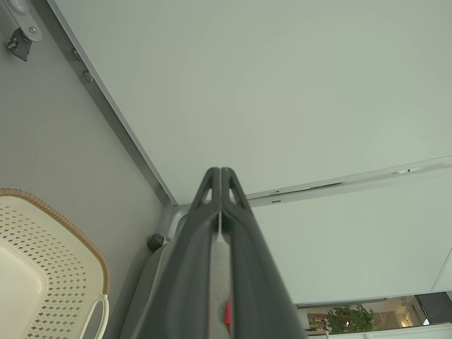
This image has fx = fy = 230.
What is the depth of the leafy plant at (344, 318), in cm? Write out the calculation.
Physical size ≈ 84.2 cm
Opposite edges: (327, 320), (375, 316)
Size in pixels = √((375 − 327)² + (320 − 316)²) = 48 px
Distance = focal length × physical size ÷ size in pixels = 230 × 84.2 ÷ 48 = 403.5 cm
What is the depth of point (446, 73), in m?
0.584
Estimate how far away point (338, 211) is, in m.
0.935
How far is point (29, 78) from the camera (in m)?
0.542
